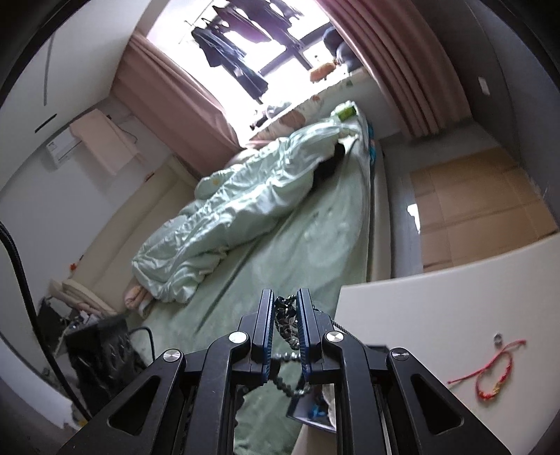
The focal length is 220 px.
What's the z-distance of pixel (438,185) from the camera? I'd say 878 millimeters.
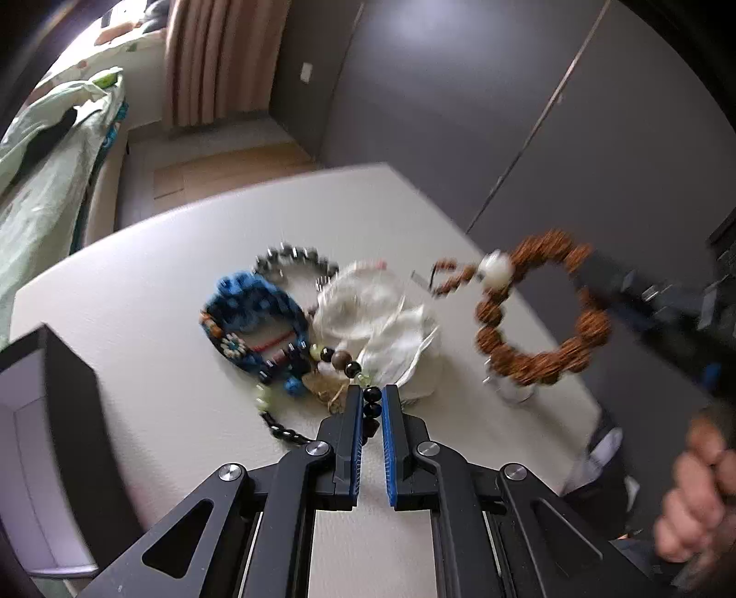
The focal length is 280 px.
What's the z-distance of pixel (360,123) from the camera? I'd say 756 millimeters.
